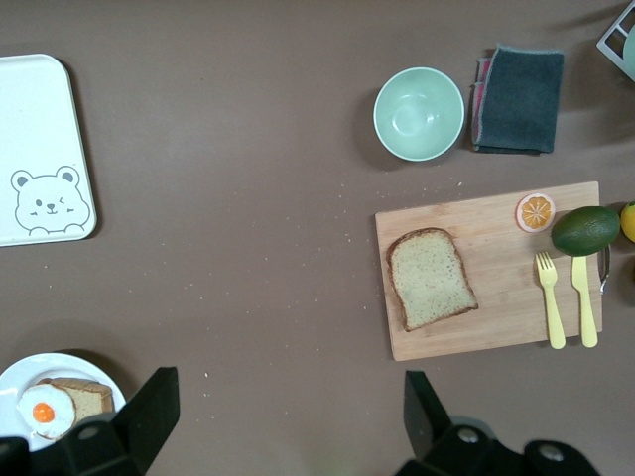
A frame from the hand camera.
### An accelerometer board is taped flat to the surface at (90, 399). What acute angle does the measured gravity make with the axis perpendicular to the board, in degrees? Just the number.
6

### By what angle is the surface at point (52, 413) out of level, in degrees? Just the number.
3

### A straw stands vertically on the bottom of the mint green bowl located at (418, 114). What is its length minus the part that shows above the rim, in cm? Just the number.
4.0

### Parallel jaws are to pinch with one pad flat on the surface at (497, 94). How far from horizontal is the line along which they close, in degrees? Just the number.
87

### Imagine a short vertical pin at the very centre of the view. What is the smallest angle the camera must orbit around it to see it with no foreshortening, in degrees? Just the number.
80

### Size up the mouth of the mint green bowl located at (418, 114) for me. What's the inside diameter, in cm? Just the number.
10.9

